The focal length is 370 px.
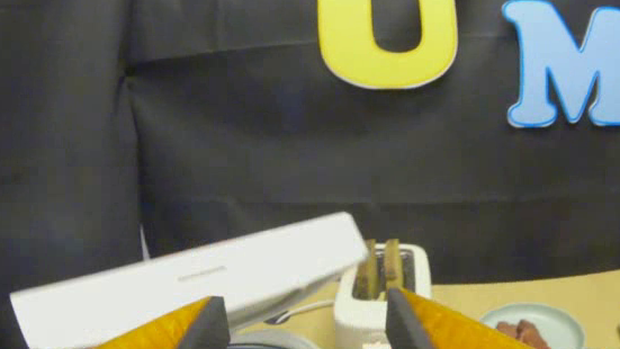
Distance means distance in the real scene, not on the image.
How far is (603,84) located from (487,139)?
0.326 meters

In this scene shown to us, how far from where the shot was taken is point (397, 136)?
2.569 feet

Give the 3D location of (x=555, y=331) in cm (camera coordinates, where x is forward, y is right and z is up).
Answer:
(48.2, 44.3, -33.6)

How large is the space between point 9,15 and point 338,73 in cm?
80.0

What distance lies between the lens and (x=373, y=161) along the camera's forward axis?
810 mm

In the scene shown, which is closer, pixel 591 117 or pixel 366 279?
pixel 366 279

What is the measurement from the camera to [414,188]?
0.801 metres

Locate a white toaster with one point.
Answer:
(382, 309)

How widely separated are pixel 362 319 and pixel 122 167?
2.533 ft

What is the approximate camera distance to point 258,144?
860mm

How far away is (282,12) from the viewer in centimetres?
76.8

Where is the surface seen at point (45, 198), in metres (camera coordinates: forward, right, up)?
(0.675, -0.615, -0.080)

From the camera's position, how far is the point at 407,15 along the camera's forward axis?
71.4cm

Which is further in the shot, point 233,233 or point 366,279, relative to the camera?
point 233,233

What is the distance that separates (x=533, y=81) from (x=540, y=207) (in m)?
0.327

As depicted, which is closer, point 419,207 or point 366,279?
point 366,279

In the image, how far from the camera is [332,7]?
73.8 cm

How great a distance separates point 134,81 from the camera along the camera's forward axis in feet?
2.919
